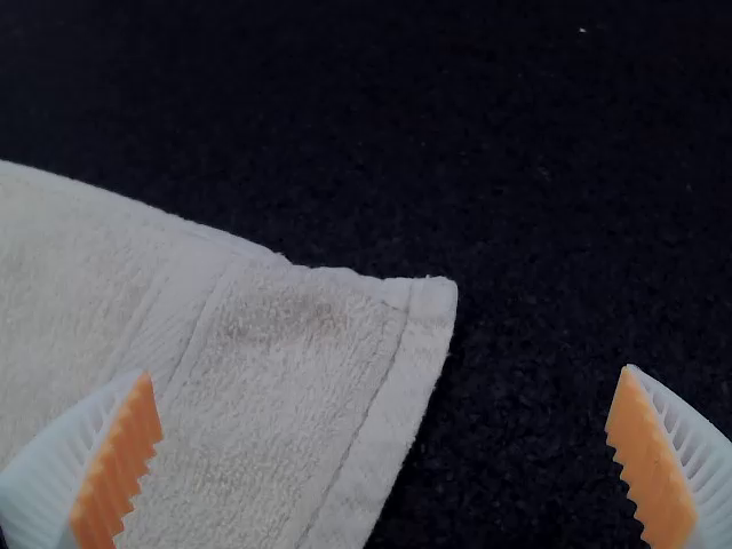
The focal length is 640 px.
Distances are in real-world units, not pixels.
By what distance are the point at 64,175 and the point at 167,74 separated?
6.4 centimetres

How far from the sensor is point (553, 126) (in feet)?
0.67

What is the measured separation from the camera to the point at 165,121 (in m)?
0.23

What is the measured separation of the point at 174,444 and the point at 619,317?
12.6 centimetres

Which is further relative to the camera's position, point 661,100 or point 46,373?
point 661,100

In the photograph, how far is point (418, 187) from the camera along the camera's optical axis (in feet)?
0.65

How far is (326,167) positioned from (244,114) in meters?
0.05

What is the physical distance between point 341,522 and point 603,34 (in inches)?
8.44

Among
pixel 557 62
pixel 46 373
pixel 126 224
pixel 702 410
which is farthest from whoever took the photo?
pixel 557 62

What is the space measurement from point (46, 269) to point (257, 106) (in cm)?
10.0

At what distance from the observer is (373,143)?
0.21m

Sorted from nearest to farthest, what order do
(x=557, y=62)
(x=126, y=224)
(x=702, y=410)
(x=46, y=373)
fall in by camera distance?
(x=702, y=410), (x=46, y=373), (x=126, y=224), (x=557, y=62)

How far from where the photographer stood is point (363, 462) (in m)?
0.15

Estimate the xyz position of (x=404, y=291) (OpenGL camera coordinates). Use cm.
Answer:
(0.8, -0.1, -17.3)

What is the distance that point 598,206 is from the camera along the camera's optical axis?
0.607ft

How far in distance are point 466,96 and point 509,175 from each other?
41mm

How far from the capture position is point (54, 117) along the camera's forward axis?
250mm

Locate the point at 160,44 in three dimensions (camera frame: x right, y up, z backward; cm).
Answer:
(-10.2, 11.6, -26.6)

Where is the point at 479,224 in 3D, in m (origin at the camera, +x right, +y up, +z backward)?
(0.031, 0.018, -0.186)

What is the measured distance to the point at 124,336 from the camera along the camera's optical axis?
177 millimetres

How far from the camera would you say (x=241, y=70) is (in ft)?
0.80

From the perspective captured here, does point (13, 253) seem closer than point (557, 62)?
Yes
